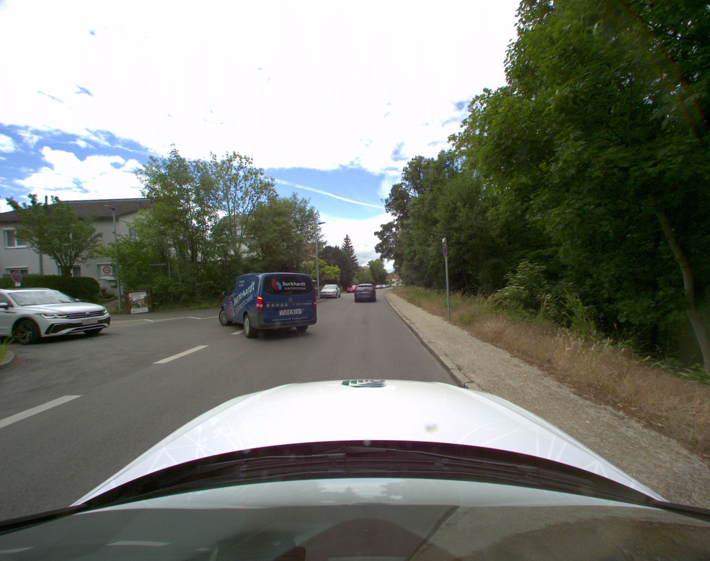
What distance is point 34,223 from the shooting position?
52.1ft

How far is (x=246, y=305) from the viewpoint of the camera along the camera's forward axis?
7748mm

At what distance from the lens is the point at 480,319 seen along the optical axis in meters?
7.57

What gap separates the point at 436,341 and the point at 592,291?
837 cm

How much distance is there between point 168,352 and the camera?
6.27 metres

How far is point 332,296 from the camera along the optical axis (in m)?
27.4

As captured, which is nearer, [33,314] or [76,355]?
[76,355]

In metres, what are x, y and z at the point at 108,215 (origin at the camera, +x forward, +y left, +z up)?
(19.29, 18.28, 4.56)

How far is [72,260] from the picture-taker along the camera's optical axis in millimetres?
16785

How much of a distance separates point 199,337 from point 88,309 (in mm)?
4082

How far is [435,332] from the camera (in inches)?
285

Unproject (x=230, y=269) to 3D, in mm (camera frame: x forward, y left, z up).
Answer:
(18055, 8816, 597)

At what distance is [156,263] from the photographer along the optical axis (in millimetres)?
17171

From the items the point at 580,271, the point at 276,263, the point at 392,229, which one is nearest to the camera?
the point at 580,271

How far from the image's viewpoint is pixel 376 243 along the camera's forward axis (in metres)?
73.3

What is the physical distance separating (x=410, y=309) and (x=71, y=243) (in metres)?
20.7

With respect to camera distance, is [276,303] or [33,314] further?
[33,314]

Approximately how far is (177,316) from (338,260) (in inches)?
1472

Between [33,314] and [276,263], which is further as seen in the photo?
[276,263]

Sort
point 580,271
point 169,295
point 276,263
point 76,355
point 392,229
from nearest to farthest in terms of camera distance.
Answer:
point 76,355 → point 580,271 → point 169,295 → point 276,263 → point 392,229

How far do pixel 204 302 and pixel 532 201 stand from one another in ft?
61.2

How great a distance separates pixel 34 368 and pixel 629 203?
12.1 metres

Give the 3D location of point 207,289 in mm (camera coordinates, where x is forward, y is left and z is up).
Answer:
(18366, 10523, -692)
